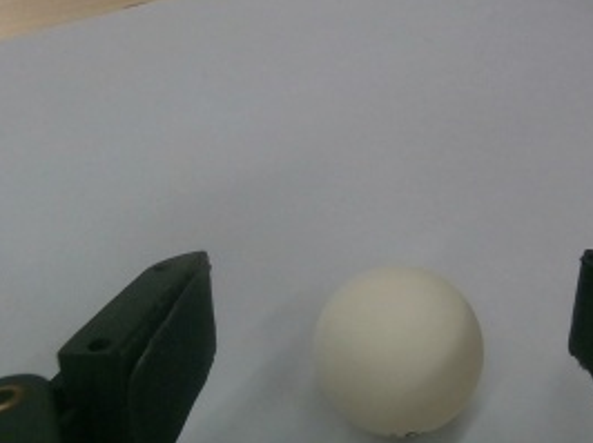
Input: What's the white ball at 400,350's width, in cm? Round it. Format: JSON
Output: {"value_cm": 4}
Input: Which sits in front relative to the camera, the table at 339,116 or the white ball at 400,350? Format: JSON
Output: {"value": "white ball"}
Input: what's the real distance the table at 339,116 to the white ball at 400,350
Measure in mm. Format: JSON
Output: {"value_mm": 133}
